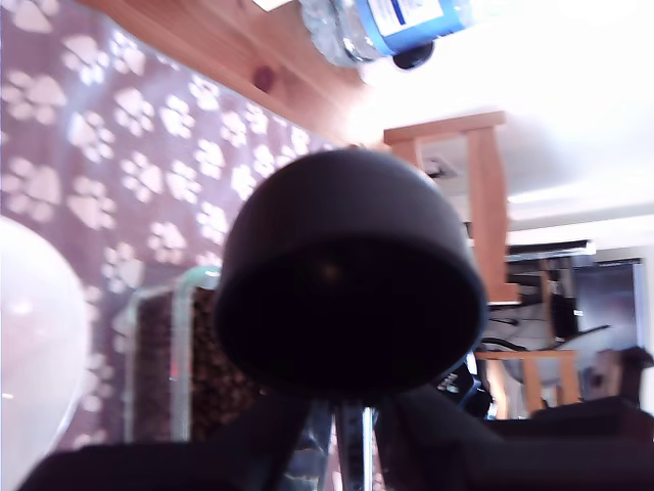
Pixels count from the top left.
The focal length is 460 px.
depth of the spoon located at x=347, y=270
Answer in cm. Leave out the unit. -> 10.2
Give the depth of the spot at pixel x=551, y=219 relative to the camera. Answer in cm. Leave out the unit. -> 235.5
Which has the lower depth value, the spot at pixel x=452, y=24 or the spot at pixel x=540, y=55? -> spot at pixel x=452, y=24
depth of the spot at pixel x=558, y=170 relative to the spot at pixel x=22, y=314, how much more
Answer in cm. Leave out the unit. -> 142.5
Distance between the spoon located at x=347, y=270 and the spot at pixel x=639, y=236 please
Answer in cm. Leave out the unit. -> 307.4
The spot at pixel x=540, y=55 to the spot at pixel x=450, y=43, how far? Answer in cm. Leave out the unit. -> 21.6
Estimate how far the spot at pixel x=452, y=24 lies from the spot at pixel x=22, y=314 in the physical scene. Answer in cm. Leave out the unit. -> 50.3
